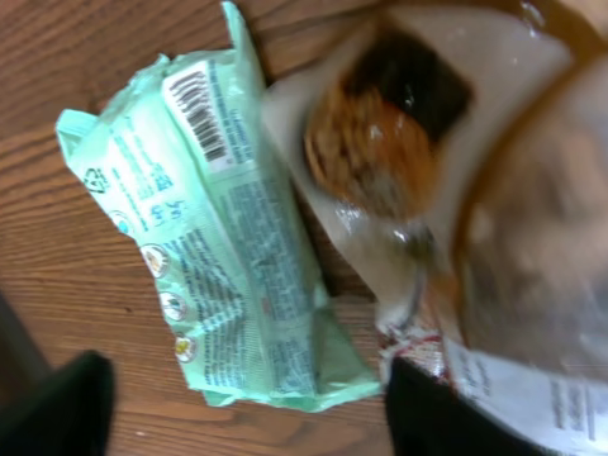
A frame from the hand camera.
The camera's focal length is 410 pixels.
Which side edge of the image, left or right, would the barcode reach if pushed sideways along the longest route out?
a) left
b) right
b
To centre the barcode, which direction would be counterproductive to pan, right or left?
a) right
b) left
a
